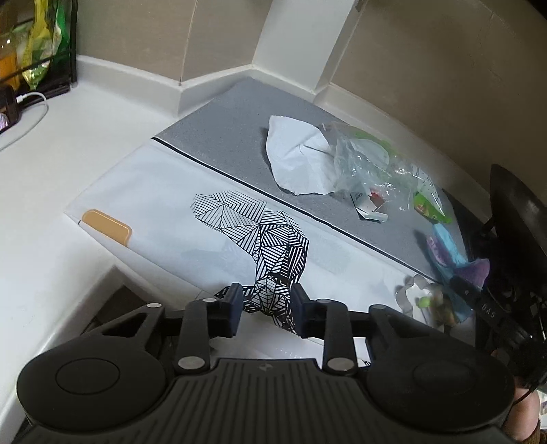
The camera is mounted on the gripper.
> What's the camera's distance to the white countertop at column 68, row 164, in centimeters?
23.4 cm.
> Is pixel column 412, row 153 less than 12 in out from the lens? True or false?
False.
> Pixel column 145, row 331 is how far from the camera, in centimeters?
7.3 cm.
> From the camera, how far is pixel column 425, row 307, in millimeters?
249 mm.
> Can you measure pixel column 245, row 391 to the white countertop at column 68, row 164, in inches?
12.8 in.
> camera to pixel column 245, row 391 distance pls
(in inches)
2.0 in.
